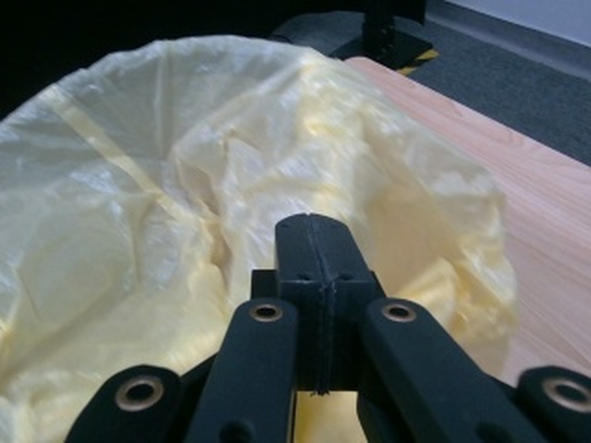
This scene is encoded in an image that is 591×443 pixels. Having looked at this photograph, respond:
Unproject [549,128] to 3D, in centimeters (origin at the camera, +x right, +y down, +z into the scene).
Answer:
(76.9, -28.4, 125.7)

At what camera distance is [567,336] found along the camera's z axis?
0.345 metres

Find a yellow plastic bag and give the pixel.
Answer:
(113, 229)

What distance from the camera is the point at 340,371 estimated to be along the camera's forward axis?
8.4 cm

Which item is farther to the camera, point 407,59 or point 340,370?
point 407,59

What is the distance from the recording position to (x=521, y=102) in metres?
1.343

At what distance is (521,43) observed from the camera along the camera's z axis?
1.499 m

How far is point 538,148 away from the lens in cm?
46.7

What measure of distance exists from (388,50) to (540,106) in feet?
1.907

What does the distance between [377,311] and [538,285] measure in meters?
0.365

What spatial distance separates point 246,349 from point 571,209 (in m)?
0.453

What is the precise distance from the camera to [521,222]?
16.33 inches

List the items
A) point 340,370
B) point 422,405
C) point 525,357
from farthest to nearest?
1. point 525,357
2. point 340,370
3. point 422,405

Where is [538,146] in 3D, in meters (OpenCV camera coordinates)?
(0.275, -0.085, 0.469)

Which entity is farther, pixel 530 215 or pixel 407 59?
pixel 407 59

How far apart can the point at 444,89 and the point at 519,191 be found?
1137mm

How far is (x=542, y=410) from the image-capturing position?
5.4 centimetres

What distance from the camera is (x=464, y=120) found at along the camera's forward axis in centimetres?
51.3
